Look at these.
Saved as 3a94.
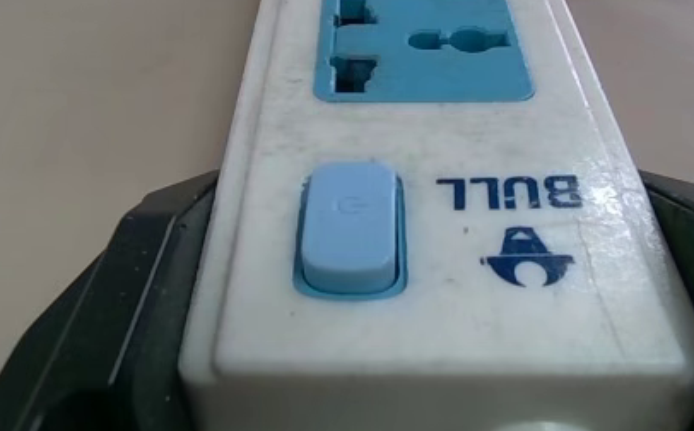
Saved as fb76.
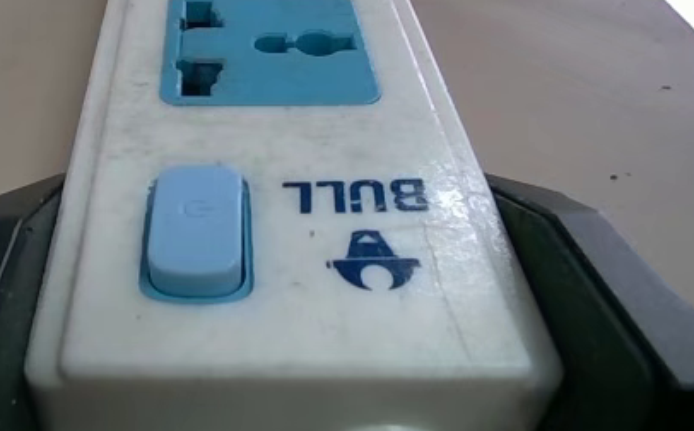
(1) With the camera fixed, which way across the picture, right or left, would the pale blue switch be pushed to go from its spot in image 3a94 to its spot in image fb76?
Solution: left
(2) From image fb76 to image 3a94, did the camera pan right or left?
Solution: left
